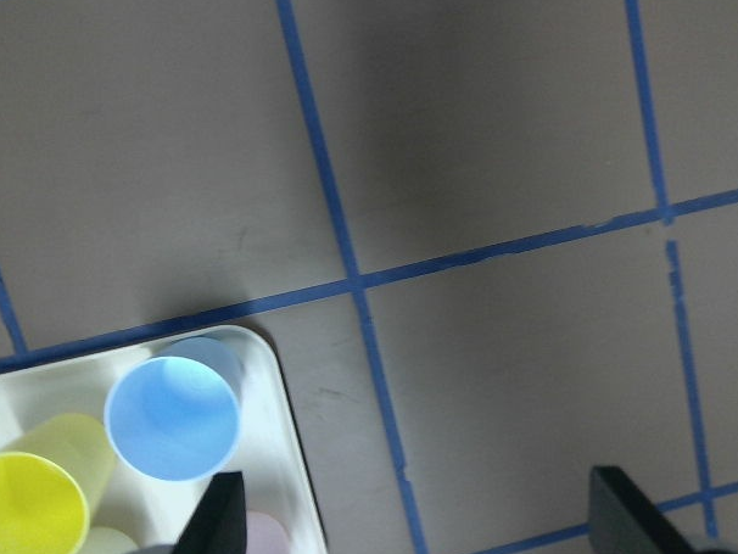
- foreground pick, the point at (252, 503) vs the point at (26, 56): the point at (26, 56)
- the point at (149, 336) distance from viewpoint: 401 mm
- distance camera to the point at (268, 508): 424 mm
